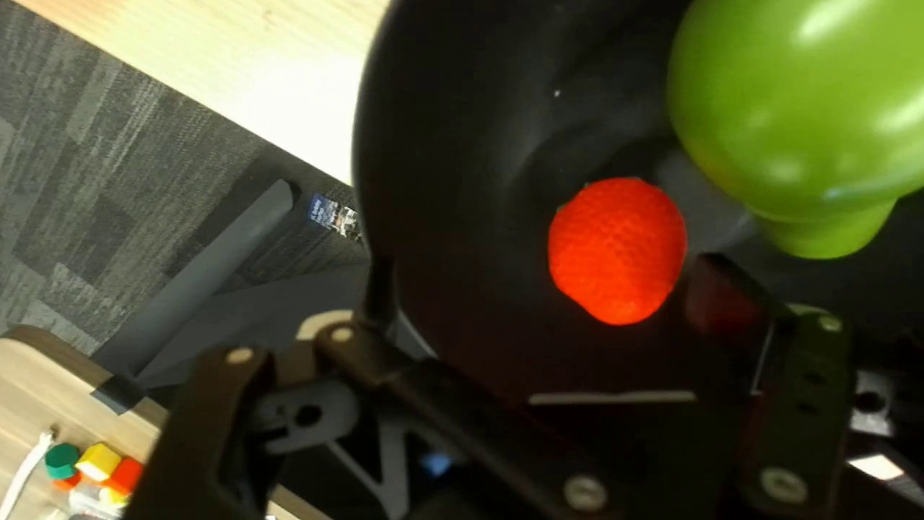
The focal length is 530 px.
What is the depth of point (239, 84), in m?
0.20
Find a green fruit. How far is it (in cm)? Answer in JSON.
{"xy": [797, 74], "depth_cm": 10.4}
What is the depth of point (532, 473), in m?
0.07
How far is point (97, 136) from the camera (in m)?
1.32
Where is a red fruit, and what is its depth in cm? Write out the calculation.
Pixel: (617, 233)
Opposite edges: (575, 301), (662, 191)
Size in the image = sqrt((662 - 575)**2 + (301 - 191)**2) = 140 px
Real size ~ 4.6 cm
Distance from the camera = focal length * real size / size in the image = 530 * 4.6 / 140 = 17.4 cm
